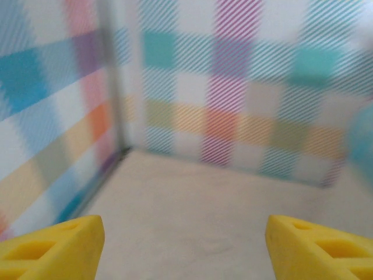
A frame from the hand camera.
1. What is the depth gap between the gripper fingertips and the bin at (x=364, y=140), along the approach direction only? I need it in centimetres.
18.5 centimetres.
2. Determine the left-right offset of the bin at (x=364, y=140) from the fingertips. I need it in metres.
0.225 metres to the right.
